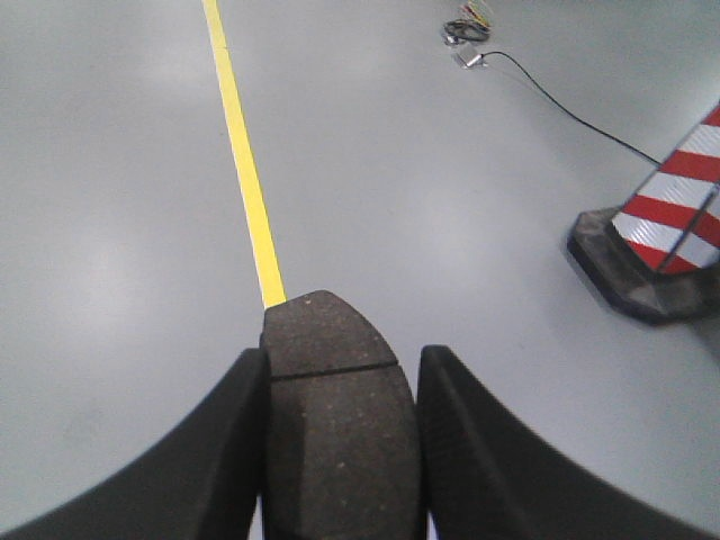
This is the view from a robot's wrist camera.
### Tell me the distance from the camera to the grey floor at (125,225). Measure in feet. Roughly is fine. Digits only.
5

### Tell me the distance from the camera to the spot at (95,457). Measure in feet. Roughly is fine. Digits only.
3

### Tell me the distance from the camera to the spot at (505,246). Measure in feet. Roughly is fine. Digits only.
5

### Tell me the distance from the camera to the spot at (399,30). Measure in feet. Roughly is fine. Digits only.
8

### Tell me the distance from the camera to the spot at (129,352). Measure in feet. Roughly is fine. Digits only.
4

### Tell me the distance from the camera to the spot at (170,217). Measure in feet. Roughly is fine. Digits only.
5

